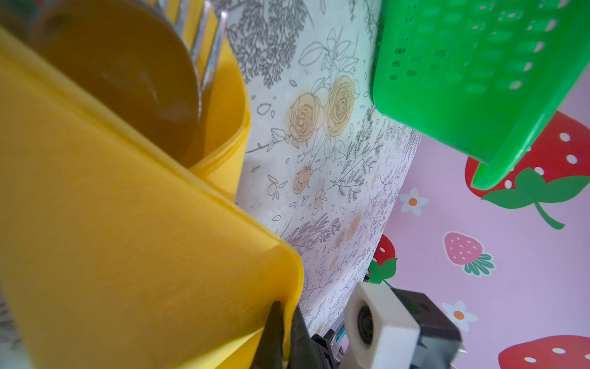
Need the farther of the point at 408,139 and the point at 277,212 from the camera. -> The point at 408,139
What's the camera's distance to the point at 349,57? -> About 136 mm
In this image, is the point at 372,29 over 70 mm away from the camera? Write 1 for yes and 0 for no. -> 1
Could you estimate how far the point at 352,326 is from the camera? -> About 122 mm
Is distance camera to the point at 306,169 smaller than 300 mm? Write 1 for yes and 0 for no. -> 1
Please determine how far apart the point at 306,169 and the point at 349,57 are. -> About 74 mm
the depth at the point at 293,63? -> About 102 mm
